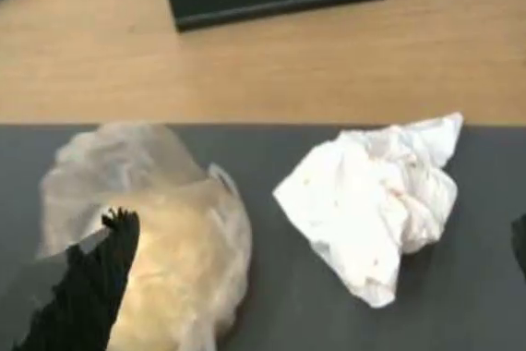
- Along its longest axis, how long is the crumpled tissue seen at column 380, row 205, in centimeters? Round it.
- Estimated 12cm.
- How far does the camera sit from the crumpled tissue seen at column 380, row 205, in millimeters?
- Estimated at 212mm.
